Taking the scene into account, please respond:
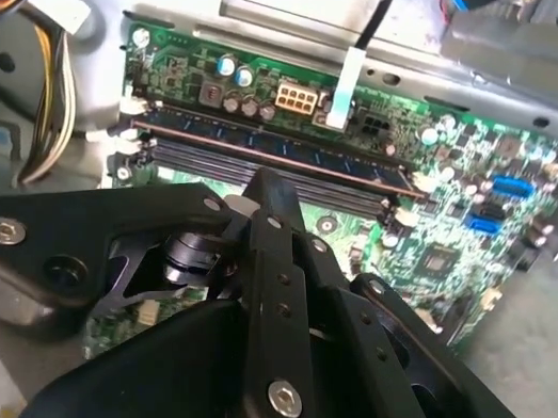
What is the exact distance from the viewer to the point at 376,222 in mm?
238

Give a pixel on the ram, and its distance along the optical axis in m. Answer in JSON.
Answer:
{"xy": [332, 163], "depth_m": 0.197}

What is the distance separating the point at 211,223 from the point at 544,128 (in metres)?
0.20

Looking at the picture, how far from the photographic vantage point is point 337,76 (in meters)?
0.20

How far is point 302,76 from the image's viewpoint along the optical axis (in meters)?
0.20

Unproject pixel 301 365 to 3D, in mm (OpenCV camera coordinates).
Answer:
(4, 26, 71)

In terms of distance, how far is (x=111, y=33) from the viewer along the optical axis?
8.08 inches

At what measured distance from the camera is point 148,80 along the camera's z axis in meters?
0.21

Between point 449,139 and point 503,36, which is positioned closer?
point 503,36

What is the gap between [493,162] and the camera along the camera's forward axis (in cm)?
22.9

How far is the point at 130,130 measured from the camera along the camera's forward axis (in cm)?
20.6

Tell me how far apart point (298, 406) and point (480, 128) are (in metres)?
0.20

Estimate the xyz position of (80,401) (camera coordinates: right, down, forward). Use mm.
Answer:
(-26, 26, 55)

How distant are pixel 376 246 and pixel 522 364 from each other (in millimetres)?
103

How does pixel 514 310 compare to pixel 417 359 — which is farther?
pixel 514 310

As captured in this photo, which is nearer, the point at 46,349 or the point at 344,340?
the point at 46,349

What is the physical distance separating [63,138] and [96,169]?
0.03 meters

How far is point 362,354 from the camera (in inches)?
3.14
